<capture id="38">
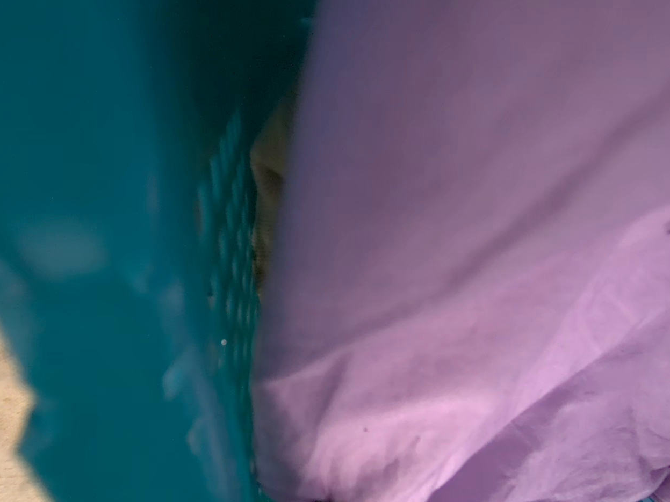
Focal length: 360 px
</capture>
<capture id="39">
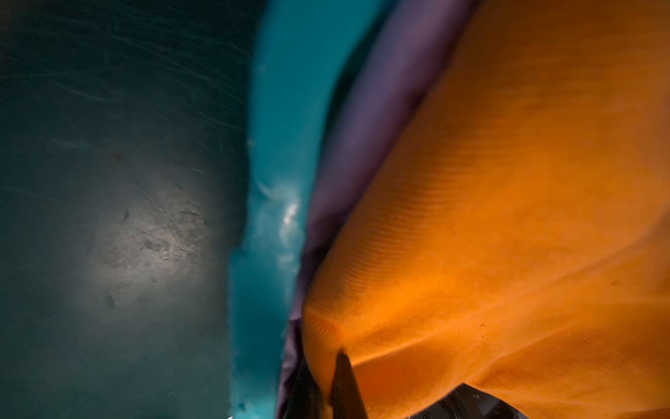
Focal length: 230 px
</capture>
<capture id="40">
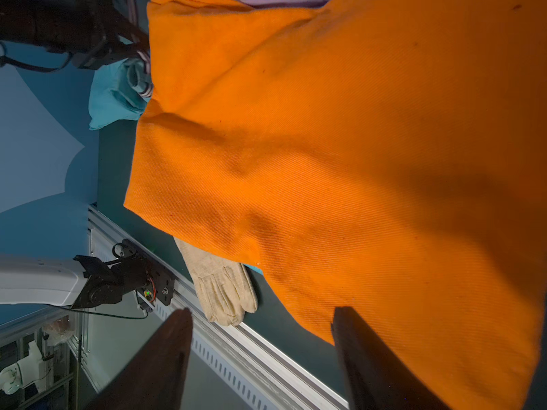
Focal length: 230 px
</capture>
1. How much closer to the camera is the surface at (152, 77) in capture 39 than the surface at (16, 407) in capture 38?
2.7 centimetres
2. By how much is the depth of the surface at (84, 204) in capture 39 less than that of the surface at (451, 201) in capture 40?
3.0 centimetres
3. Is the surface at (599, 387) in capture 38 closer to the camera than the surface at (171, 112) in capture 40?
Yep
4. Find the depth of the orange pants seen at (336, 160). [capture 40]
16.6 centimetres
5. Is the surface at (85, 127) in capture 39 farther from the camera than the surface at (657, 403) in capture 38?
Nope
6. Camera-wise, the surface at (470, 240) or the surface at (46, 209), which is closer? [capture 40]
The surface at (470, 240)
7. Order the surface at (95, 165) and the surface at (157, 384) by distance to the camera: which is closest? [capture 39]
The surface at (95, 165)
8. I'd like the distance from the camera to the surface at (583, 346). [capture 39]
12.6 centimetres
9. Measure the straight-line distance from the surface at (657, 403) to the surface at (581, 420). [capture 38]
4.8 centimetres
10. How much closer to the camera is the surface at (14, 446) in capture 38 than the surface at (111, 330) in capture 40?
52.3 centimetres
